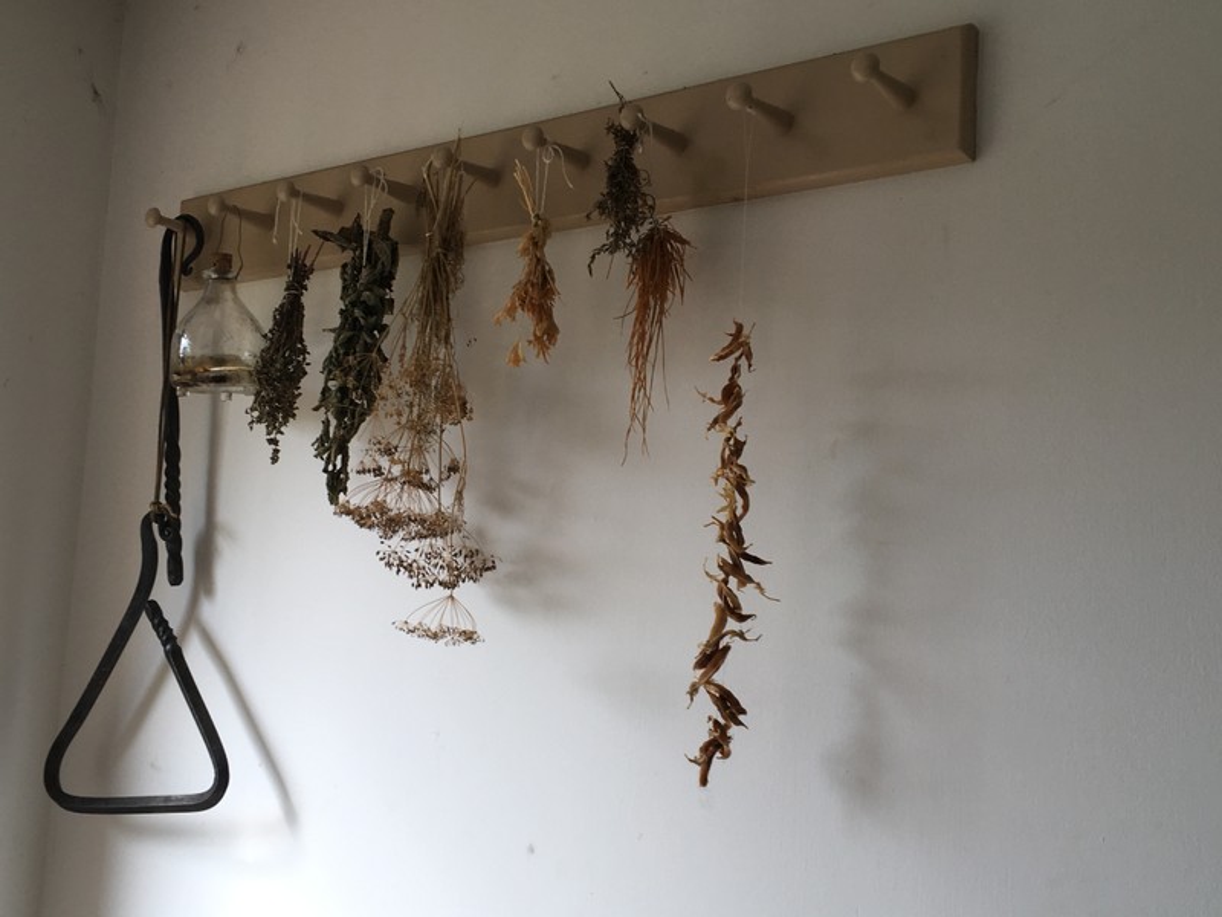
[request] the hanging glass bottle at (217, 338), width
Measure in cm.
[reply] 10.6 cm
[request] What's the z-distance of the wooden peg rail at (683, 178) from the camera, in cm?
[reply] 207.1 cm
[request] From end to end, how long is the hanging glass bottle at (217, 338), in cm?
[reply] 16.9 cm
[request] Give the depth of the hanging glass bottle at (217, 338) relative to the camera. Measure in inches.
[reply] 91.3 in
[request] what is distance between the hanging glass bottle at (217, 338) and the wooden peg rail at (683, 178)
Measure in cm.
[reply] 62.5 cm
